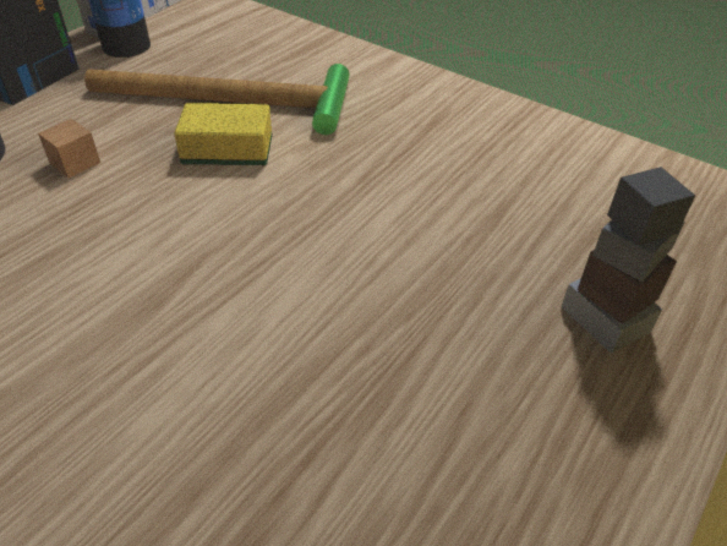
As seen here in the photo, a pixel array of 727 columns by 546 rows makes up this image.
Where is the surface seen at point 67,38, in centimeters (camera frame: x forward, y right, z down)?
(77.1, -34.6, -27.4)

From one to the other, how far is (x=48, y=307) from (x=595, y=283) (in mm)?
427

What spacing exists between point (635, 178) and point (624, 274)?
0.069 m

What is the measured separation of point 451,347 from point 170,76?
0.463 meters

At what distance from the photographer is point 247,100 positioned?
0.739m

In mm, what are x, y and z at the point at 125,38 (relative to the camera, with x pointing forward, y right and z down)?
(808, -292, -288)

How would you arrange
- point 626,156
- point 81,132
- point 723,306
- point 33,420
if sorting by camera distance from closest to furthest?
point 33,420, point 723,306, point 81,132, point 626,156

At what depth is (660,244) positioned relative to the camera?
1.460 ft

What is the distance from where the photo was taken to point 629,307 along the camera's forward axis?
0.472m

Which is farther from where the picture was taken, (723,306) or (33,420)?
(723,306)

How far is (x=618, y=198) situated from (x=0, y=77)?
649 mm

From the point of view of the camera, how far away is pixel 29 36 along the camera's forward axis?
28.61 inches

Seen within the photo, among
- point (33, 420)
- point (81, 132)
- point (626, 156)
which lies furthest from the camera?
point (626, 156)

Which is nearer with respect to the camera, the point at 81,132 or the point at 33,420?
the point at 33,420

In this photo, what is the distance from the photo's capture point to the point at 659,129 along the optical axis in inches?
92.26

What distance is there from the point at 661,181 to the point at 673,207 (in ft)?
0.069

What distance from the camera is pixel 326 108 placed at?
0.697 metres

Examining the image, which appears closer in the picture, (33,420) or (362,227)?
(33,420)

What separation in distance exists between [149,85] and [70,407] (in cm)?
41.4

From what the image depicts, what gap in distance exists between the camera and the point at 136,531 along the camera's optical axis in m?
0.400

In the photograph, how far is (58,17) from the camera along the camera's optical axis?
29.50 inches

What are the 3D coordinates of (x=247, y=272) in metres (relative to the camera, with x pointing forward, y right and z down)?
(0.559, -0.098, -0.001)

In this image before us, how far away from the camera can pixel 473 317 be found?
0.526m
